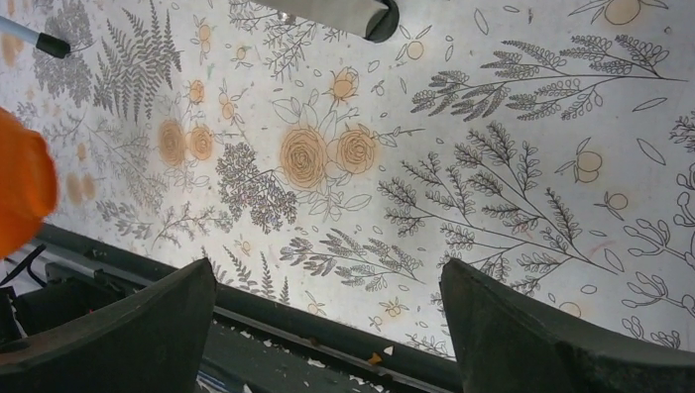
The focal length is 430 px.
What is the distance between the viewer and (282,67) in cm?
27.8

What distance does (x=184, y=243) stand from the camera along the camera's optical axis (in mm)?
371

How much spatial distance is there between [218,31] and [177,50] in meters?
0.052

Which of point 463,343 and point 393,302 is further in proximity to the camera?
point 393,302

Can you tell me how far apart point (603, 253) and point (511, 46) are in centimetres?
10.1

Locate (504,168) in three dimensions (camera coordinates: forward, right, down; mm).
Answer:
(209, 75, -13)

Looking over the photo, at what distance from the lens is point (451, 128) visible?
0.725 ft

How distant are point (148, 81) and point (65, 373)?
35.4 cm

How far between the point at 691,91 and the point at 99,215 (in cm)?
50.2

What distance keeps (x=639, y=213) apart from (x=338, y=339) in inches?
7.62

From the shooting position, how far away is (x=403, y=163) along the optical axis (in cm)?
23.9

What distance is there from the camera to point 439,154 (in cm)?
22.6

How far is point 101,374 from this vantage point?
7.2 cm

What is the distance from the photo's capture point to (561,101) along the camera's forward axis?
0.191 m

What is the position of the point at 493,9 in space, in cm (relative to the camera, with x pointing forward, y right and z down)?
(20.2, 6.6, -8.6)

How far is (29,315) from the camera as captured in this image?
44.2cm

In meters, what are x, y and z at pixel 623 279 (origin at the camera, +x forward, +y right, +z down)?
(0.187, 0.119, 0.036)

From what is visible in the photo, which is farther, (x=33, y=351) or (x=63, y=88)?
(x=63, y=88)

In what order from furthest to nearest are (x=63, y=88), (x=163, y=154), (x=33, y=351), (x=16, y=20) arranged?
(x=16, y=20) → (x=63, y=88) → (x=163, y=154) → (x=33, y=351)

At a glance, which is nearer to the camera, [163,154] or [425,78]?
[425,78]

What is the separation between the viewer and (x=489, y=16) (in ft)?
0.665

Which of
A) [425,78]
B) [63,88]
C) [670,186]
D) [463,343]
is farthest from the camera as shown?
[63,88]

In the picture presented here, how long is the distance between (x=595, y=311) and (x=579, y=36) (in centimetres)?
12.0
